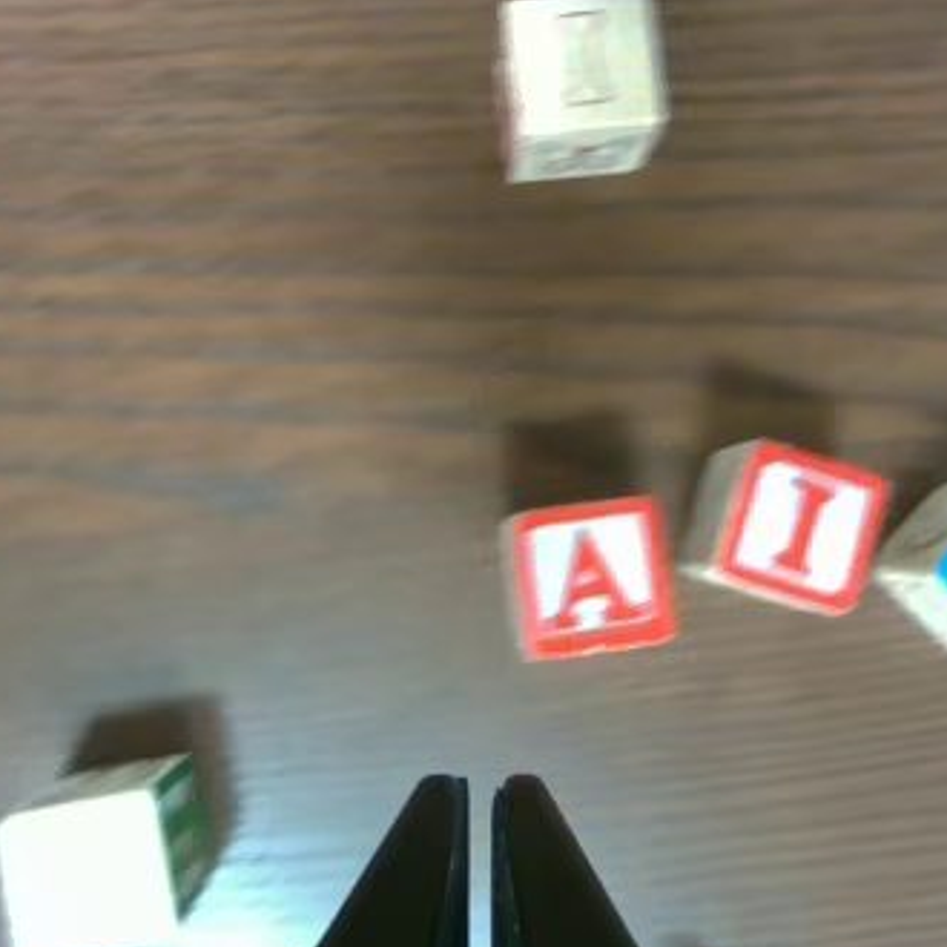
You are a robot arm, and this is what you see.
Width-wise, the red-printed block at (586, 549) comes in at 3.3 cm.
The camera is separated from the red-printed block at (586, 549) by 18.9 cm.
The pale block at (578, 70) and the red-printed block at (586, 549) are 9.9 cm apart.
